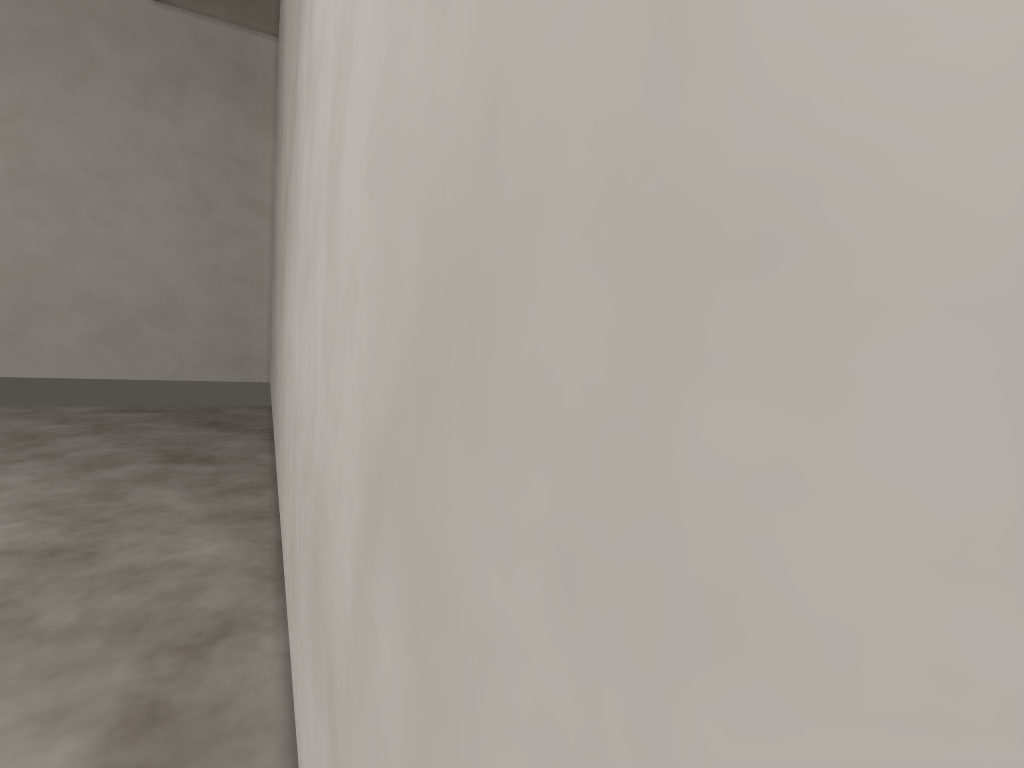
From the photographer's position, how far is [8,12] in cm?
443.7

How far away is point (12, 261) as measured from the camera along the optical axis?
15.333ft

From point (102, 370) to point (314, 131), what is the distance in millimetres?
5608

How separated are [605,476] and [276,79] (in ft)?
21.992

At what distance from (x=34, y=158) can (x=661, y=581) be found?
6692 millimetres

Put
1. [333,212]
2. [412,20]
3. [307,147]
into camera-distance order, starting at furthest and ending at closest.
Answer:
[307,147]
[333,212]
[412,20]

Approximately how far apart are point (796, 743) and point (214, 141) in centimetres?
655.0

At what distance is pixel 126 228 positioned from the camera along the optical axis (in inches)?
197.07

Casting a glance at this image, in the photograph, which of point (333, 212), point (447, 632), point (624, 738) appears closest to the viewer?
point (624, 738)

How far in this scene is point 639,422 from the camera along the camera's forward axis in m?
0.115

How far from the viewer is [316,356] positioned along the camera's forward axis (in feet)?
2.666

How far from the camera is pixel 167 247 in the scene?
5173mm

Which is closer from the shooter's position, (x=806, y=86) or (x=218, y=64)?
(x=806, y=86)

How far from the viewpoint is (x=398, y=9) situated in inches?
13.41

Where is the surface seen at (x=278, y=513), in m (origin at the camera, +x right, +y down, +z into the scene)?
(-0.992, 0.550, 2.137)

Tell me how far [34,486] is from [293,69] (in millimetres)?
2099

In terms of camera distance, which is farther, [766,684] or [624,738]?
[624,738]

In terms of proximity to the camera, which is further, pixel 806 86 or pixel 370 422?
pixel 370 422

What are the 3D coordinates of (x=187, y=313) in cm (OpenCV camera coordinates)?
(-343.9, -74.7, 532.8)

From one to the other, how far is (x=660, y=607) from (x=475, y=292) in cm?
13.8

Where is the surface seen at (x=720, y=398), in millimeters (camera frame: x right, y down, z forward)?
(39, 3, 95)

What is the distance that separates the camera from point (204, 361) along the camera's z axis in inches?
214.83

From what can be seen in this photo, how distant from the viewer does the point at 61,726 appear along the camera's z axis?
1.011 m
